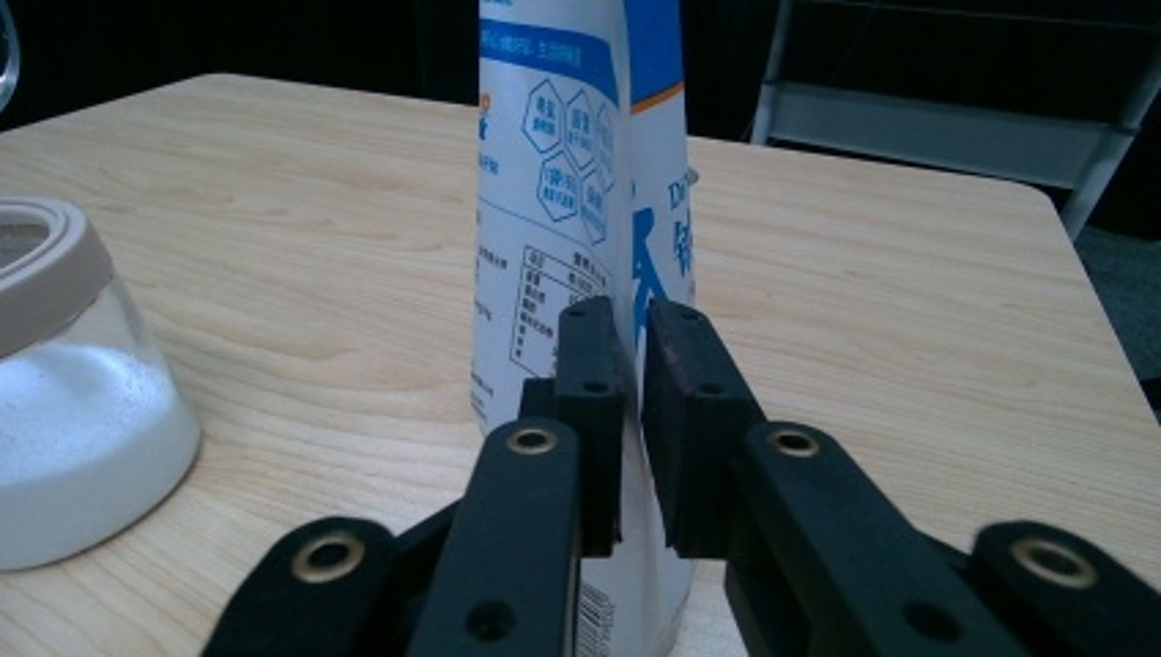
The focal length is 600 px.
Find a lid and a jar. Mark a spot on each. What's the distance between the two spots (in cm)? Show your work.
Lid: at (53, 255), depth ≈ 16.0 cm
Jar: at (99, 420), depth ≈ 17.9 cm
Offset across the image ≈ 4.8 cm
Depth offset = 17.9 − 16.0 = 1.9 cm
Total distance = √(offset across the image² + depth offset²) = √(4.8² + 1.9²) = 5.2 cm
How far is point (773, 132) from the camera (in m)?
1.551
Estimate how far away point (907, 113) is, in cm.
138.3
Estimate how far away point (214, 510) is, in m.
0.203
